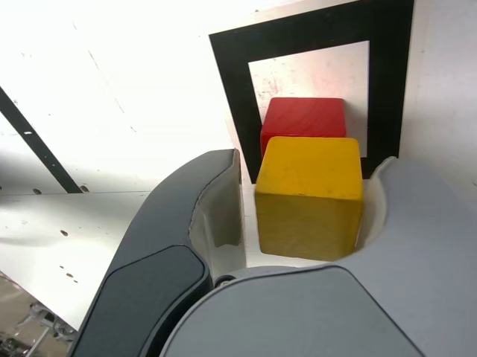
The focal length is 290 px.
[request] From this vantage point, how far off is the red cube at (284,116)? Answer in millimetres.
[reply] 153
